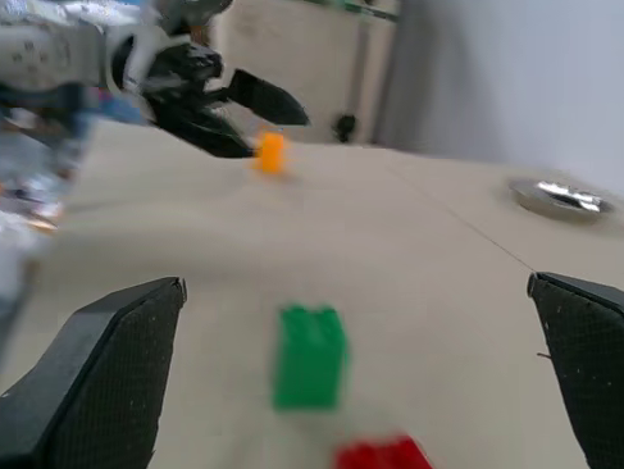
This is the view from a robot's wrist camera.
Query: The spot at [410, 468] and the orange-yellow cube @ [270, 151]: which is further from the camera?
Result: the orange-yellow cube @ [270, 151]
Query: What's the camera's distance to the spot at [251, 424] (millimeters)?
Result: ~241 millimeters
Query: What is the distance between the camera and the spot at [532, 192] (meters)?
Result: ~0.694 meters
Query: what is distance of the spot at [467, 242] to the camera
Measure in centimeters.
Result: ~50.7 centimeters
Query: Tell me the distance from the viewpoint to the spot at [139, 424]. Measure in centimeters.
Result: ~7.9 centimeters
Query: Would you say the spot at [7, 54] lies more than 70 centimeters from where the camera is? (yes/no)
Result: no
